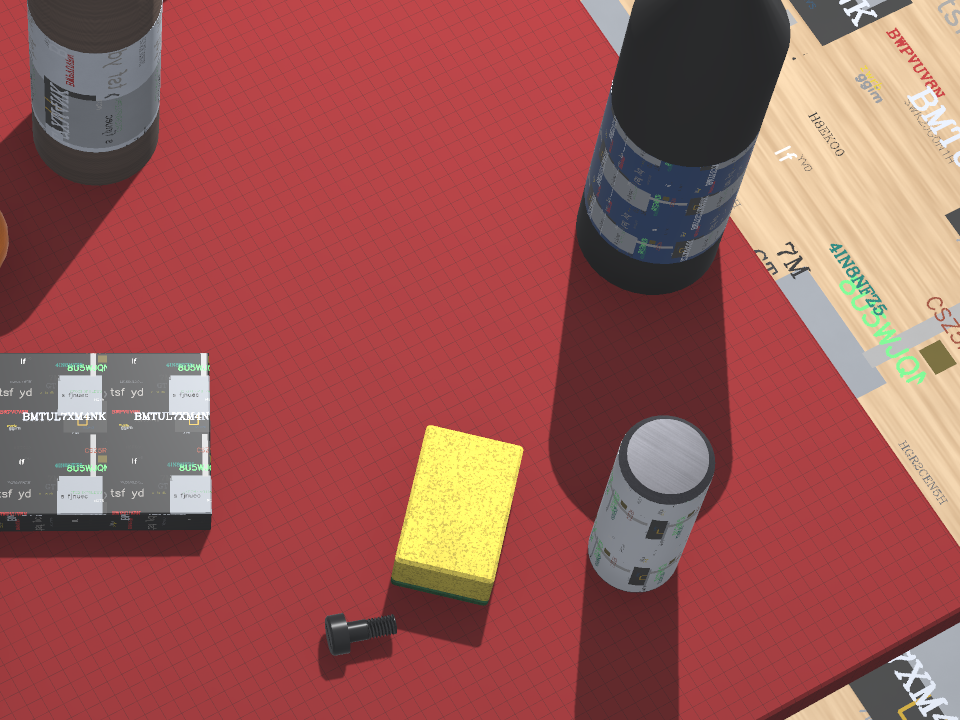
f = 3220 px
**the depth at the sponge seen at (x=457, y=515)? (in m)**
Around 1.82 m

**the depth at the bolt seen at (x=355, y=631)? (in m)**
Around 1.81 m

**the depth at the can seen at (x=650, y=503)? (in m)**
Around 1.74 m

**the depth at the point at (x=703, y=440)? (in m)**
Around 1.75 m

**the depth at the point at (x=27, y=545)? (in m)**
Around 1.83 m

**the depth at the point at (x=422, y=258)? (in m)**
Around 1.94 m

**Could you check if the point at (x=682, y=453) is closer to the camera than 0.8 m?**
Nope

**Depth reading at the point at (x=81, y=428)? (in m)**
Around 1.84 m

